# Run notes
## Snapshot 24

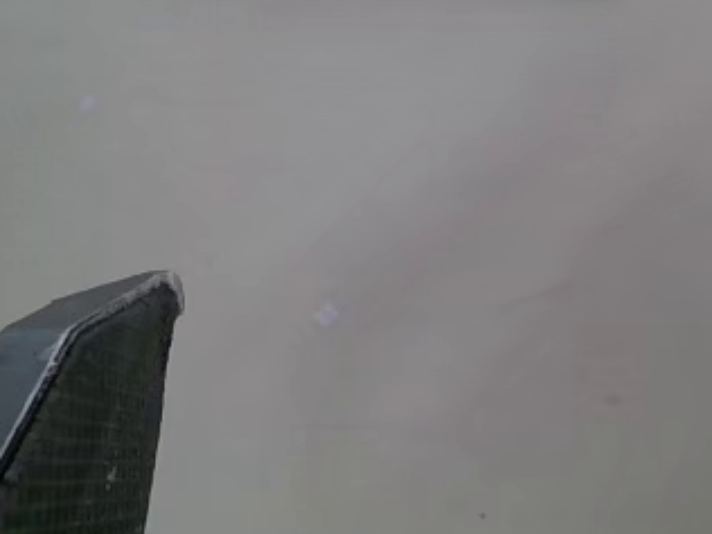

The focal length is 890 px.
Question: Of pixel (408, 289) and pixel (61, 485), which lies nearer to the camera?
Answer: Pixel (61, 485)

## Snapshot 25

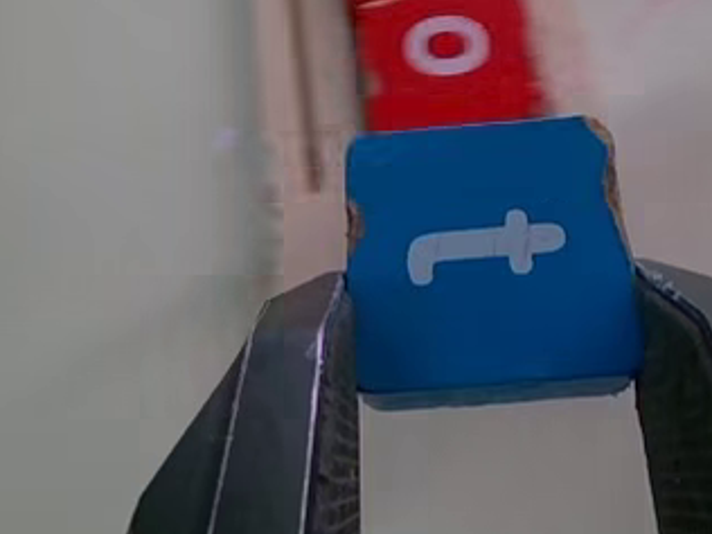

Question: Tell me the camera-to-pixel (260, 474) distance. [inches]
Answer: About 2.6 inches

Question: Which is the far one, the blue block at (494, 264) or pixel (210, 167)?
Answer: Pixel (210, 167)

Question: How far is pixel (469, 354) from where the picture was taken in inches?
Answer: About 3.7 inches

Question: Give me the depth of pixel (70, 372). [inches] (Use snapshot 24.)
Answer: About 2.9 inches

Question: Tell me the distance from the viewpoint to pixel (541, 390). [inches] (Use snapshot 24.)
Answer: About 7.0 inches

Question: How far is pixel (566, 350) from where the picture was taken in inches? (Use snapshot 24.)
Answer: About 7.1 inches

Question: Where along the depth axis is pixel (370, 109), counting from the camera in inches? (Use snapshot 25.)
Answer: About 6.4 inches

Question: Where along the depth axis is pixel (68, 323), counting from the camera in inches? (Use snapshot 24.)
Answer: About 3.1 inches

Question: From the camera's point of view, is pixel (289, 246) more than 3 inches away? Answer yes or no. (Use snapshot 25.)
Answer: Yes

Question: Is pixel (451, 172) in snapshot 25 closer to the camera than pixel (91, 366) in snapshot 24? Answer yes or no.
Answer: No

